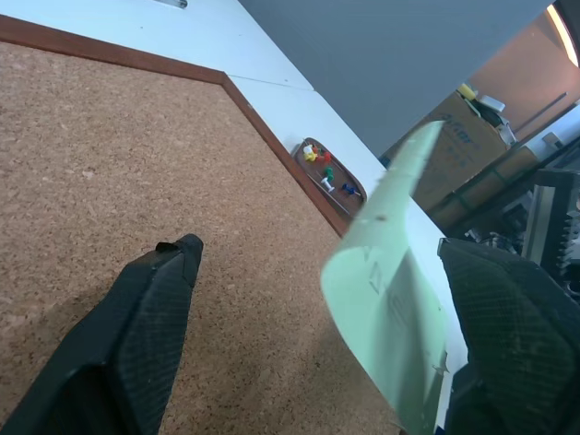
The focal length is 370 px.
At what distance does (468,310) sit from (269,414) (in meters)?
0.09

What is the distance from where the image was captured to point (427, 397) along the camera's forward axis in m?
0.11

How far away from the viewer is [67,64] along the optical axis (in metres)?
0.19

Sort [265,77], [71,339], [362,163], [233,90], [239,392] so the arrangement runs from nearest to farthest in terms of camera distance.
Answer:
[71,339] < [239,392] < [233,90] < [265,77] < [362,163]

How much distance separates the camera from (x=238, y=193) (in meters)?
0.22

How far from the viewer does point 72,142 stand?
15.6 centimetres

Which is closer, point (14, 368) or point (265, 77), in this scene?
point (14, 368)

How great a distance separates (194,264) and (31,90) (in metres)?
0.12

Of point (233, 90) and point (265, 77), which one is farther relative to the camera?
point (265, 77)

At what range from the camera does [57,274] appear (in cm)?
11.7

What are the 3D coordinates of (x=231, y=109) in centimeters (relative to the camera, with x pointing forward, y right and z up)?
(29.2, -4.7, 8.7)

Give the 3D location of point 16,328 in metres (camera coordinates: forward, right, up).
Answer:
(0.100, -0.077, -0.031)

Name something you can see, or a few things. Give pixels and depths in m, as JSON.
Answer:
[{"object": "green note", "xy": [386, 282], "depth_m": 0.101}]

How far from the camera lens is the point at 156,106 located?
218mm

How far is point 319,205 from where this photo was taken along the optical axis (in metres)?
0.29

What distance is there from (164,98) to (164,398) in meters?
0.20

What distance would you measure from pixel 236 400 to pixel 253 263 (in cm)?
7.1

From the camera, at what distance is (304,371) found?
6.49 inches
